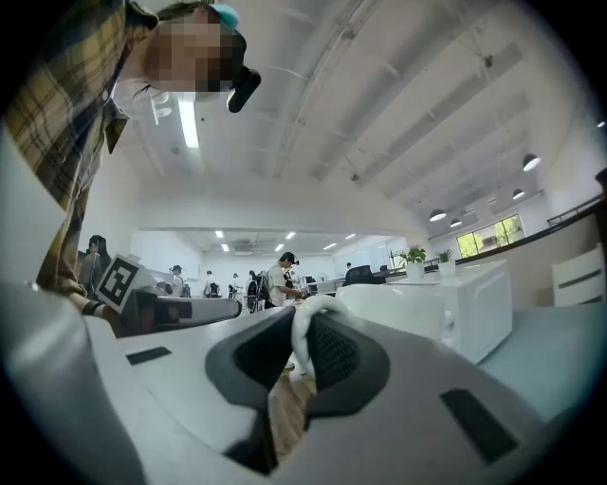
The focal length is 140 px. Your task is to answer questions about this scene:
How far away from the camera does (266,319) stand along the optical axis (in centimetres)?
8.2

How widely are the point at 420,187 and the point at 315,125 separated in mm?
3721

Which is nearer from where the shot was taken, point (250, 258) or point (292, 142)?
point (292, 142)

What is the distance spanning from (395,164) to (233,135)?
3.71m

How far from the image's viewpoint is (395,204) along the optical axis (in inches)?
181.68

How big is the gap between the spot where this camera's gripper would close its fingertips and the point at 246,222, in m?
2.90

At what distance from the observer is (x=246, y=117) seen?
172.9 centimetres

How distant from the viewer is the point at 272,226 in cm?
292.4

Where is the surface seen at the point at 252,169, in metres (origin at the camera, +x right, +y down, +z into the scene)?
(-1.136, -1.533, 2.853)

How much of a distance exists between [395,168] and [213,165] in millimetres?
4359

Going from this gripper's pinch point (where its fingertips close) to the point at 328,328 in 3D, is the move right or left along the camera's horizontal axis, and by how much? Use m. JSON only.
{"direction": "right", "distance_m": 0.022}

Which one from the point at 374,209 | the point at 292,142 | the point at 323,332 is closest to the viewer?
the point at 323,332

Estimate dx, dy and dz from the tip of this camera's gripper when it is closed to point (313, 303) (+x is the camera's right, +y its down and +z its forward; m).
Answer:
(0.014, -0.005, -0.008)

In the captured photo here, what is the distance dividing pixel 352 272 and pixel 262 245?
4.44 m

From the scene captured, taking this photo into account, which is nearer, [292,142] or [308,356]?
[308,356]

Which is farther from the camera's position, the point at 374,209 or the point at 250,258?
the point at 250,258

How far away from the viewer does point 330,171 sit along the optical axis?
318.4 centimetres

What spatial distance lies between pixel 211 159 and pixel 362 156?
3.27m

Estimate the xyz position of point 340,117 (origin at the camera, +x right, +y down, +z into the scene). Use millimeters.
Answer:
(615, -2094, 1994)

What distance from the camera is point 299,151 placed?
264.3 cm

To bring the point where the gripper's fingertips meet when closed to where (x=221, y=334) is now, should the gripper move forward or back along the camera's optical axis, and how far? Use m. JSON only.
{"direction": "back", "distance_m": 0.048}

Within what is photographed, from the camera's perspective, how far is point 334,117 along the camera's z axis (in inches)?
78.26

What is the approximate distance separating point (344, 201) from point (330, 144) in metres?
1.62

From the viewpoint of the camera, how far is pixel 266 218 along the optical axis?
2906 millimetres

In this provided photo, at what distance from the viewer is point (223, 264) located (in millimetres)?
4998

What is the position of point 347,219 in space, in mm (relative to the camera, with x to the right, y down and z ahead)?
(1171, -526, 3754)

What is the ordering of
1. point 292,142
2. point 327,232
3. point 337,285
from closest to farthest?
point 337,285
point 292,142
point 327,232
